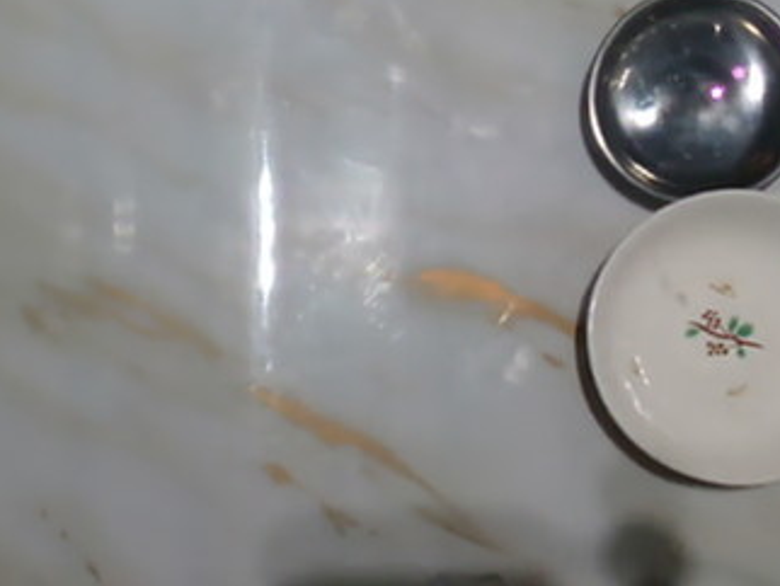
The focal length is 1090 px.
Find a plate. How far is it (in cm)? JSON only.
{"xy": [737, 328], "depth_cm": 39.1}
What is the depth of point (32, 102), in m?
0.41
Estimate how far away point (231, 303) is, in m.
0.40
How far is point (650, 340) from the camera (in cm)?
39.1
